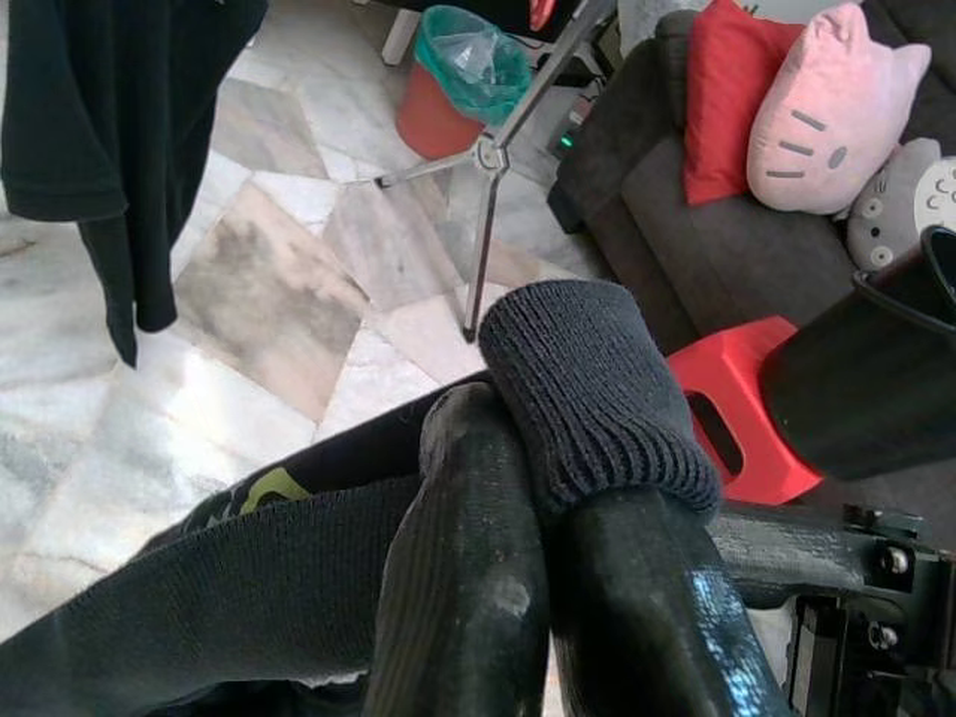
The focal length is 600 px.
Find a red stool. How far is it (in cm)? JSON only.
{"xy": [747, 420], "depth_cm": 93.0}
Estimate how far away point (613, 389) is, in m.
0.075
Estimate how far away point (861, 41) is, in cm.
109.6
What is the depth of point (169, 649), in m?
0.135
